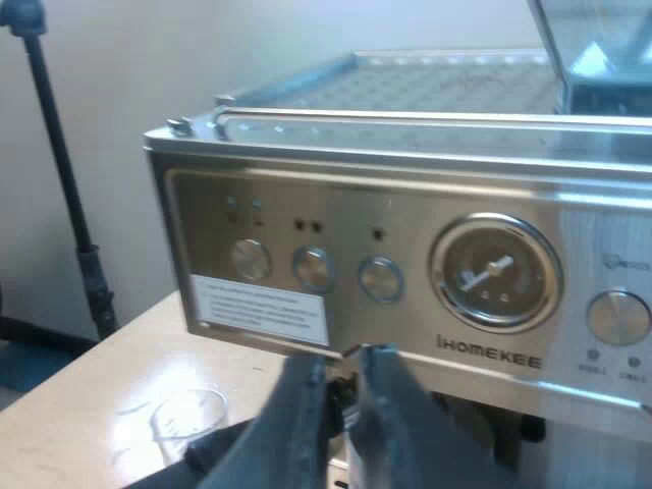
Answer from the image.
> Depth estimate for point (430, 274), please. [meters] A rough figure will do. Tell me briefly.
0.24 meters.
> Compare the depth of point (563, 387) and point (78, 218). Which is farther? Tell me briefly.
Point (78, 218) sits farther back.
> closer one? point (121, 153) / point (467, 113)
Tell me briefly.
Point (467, 113) is closest.
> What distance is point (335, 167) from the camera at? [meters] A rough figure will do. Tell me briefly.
0.24 meters, roughly.
